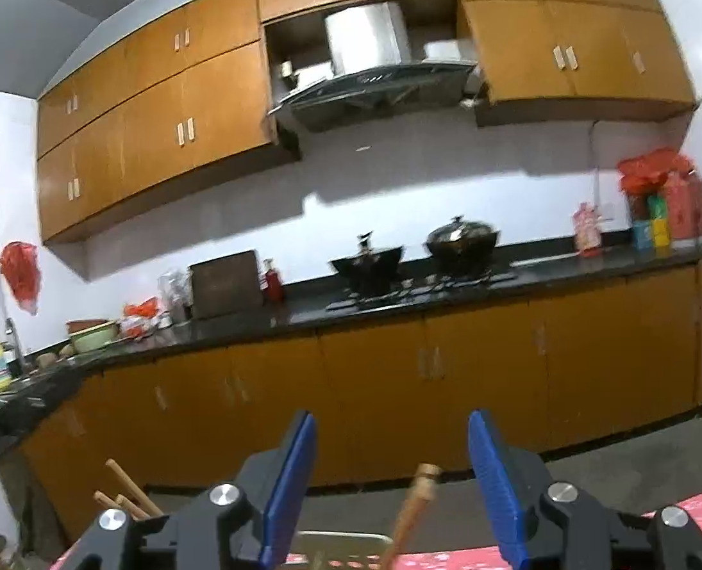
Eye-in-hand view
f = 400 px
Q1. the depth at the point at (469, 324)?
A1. 131.8 cm

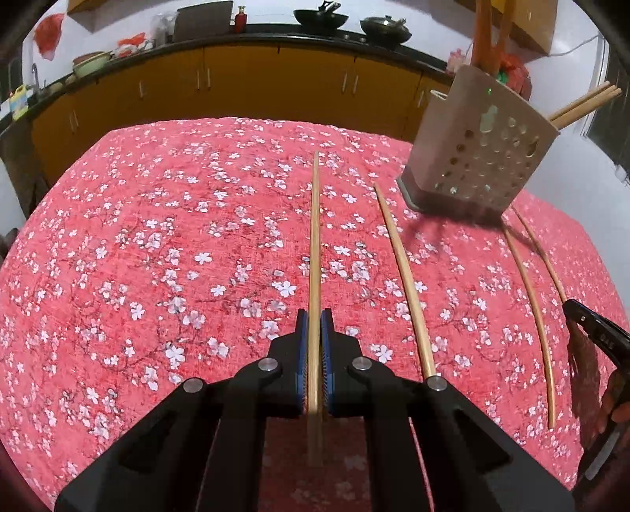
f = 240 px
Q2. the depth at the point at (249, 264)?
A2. 14.8 cm

